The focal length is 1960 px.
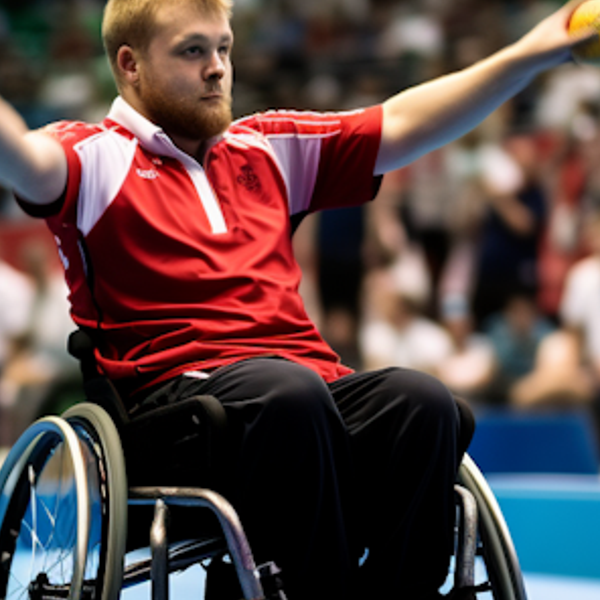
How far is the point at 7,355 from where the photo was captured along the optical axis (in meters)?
10.2

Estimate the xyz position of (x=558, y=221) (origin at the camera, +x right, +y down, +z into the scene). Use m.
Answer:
(1.20, -0.36, 9.13)

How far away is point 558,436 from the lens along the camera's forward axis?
807 centimetres

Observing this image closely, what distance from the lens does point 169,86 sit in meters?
3.23

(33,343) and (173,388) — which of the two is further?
(33,343)

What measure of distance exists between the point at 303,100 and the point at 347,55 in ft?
4.23

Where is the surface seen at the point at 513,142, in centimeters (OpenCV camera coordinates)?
(106, -78, 977)

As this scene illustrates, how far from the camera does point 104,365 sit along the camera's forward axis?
3153 millimetres

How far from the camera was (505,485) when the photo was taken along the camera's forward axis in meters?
7.65

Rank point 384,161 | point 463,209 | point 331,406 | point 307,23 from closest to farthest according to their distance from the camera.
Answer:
point 331,406 < point 384,161 < point 463,209 < point 307,23

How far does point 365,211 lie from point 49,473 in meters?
5.72

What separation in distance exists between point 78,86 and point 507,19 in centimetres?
363

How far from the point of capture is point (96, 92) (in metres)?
14.0

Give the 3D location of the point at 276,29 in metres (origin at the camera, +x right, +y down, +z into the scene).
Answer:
(-0.18, -2.04, 14.81)

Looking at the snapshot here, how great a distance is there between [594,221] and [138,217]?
5.52m

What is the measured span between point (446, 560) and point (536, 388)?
5.68 meters

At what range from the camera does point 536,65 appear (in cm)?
318

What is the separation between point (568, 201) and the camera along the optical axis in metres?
9.35

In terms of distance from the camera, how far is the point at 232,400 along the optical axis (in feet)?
9.28

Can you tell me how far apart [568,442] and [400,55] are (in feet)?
16.9

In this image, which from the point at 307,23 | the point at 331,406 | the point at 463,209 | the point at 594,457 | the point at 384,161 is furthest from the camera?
the point at 307,23

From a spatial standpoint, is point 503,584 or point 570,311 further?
point 570,311
